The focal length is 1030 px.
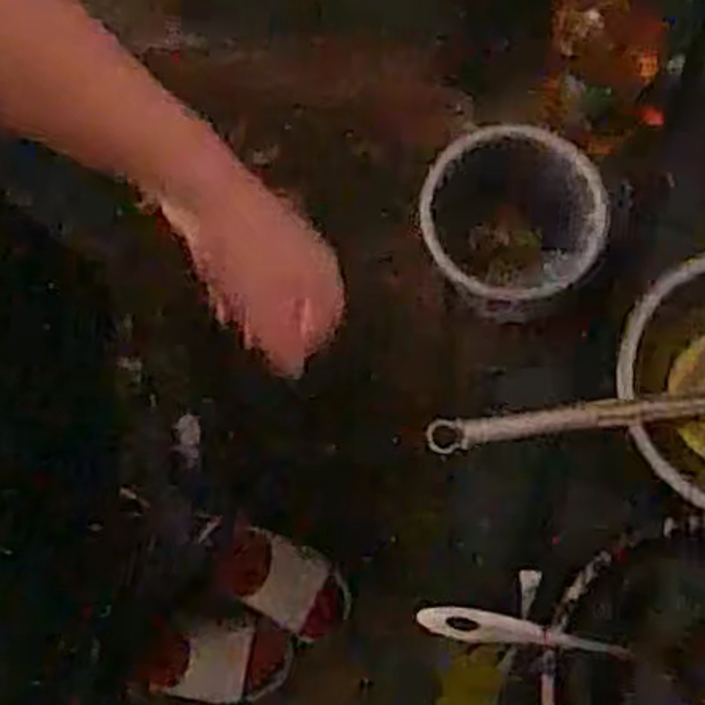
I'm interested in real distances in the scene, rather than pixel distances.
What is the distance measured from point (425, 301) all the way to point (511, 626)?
670mm

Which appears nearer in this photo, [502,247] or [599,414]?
[599,414]

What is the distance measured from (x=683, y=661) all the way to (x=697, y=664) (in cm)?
1.0

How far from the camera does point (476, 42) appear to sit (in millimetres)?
1319

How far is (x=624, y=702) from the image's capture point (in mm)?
727

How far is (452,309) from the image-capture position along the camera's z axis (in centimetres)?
130.2

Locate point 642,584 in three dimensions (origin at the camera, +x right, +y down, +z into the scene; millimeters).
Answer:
(212, 170, 740)

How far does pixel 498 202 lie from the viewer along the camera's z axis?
51.58 inches

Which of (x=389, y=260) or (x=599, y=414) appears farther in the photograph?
(x=389, y=260)

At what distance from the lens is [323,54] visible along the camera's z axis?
1.405 m

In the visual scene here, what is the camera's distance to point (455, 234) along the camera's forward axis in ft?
4.347

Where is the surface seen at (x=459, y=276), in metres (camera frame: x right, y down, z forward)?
(0.137, -0.097, 1.310)

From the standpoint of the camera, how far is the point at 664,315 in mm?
772

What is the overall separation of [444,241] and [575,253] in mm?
170

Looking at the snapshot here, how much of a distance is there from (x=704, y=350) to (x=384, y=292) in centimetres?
62.8

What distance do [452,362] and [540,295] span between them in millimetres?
148

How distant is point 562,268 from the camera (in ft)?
4.250

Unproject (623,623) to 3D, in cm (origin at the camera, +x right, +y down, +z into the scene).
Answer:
(19.7, 19.7, 73.9)

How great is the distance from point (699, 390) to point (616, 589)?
159 mm

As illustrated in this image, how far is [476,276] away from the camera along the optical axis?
1323 millimetres

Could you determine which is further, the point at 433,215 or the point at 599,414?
the point at 433,215
